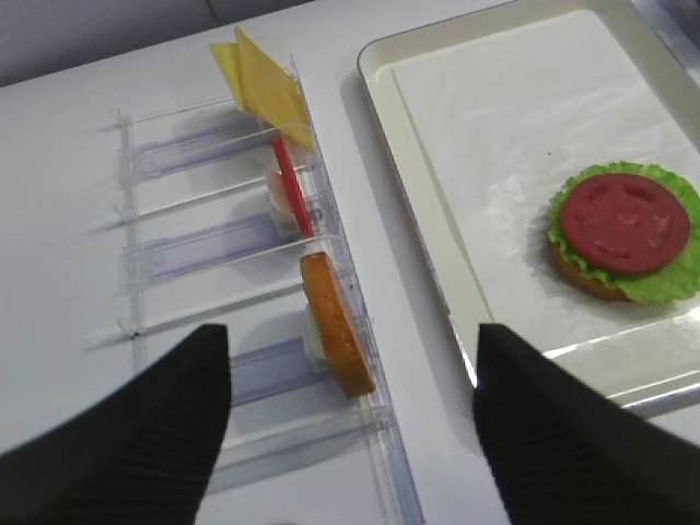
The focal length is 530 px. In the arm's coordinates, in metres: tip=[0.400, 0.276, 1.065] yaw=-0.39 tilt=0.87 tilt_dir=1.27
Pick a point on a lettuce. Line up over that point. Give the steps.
Lettuce: at (676, 281)
Where the gripper would land: (393, 467)
Gap right in the picture ≈ 0.195 m
Gap up in the picture ≈ 0.109 m
Picture right, in the arm's axes = (cos(yaw), sin(yaw)) = (cos(-0.39), sin(-0.39)) = (0.925, -0.380)
Picture up, in the arm's axes = (-sin(yaw), cos(yaw)) = (0.380, 0.925)
Move = gap right × picture right + gap up × picture up = 0.195 × (0.925, -0.380) + 0.109 × (0.380, 0.925) = (0.222, 0.027) m
New position = tip + move = (0.400, 0.276) + (0.222, 0.027) = (0.622, 0.303) m
Distance to move = √(0.222² + 0.027²) = 0.224 m
Lined up before the move (within 0.02 m)? 0.224 ≥ 0.02, so no
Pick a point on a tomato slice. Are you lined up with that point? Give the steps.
Tomato slice: at (620, 219)
Where the gripper would land: (393, 467)
Gap right in the picture ≈ 0.168 m
Gap up in the picture ≈ 0.156 m
Picture right, in the arm's axes = (cos(yaw), sin(yaw)) = (cos(-0.39), sin(-0.39)) = (0.925, -0.380)
Picture up, in the arm's axes = (-sin(yaw), cos(yaw)) = (0.380, 0.925)
Move = gap right × picture right + gap up × picture up = 0.168 × (0.925, -0.380) + 0.156 × (0.380, 0.925) = (0.215, 0.080) m
New position = tip + move = (0.400, 0.276) + (0.215, 0.080) = (0.615, 0.356) m
Distance to move = √(0.215² + 0.080²) = 0.229 m
Lined up (within 0.02 m)? 0.229 ≥ 0.02, so no
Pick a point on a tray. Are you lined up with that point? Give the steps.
Tray: at (501, 98)
Where the gripper would land: (393, 467)
Gap right in the picture ≈ 0.111 m
Gap up in the picture ≈ 0.301 m
Picture right, in the arm's axes = (cos(yaw), sin(yaw)) = (cos(-0.39), sin(-0.39)) = (0.925, -0.380)
Picture up, in the arm's axes = (-sin(yaw), cos(yaw)) = (0.380, 0.925)
Move = gap right × picture right + gap up × picture up = 0.111 × (0.925, -0.380) + 0.301 × (0.380, 0.925) = (0.217, 0.236) m
New position = tip + move = (0.400, 0.276) + (0.217, 0.236) = (0.617, 0.512) m
Distance to move = √(0.217² + 0.236²) = 0.321 m
Lined up (within 0.02 m)? 0.321 ≥ 0.02, so no
